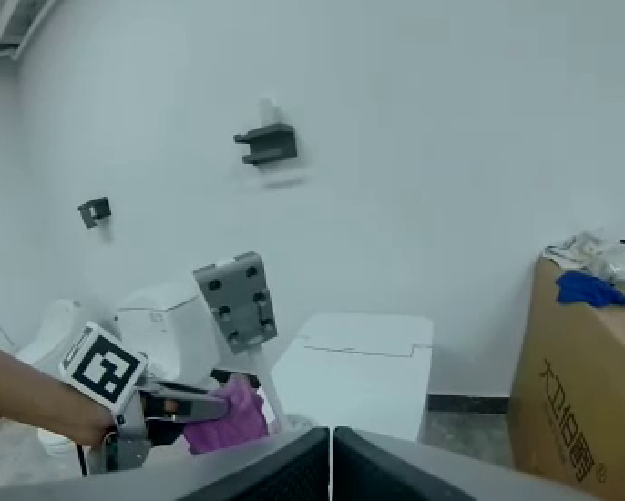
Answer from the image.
true distance point (505, 234) to the cloth seen at (230, 419) (m) = 0.829
the cloth seen at (230, 419) depth from viewpoint (m) = 0.318
real distance point (157, 410) to point (215, 345) (m) = 0.850
point (545, 350) camera distance (m) = 0.550
distance point (512, 290) to point (545, 350) (m) = 0.226
point (144, 337) depth (from camera) (m) = 0.959
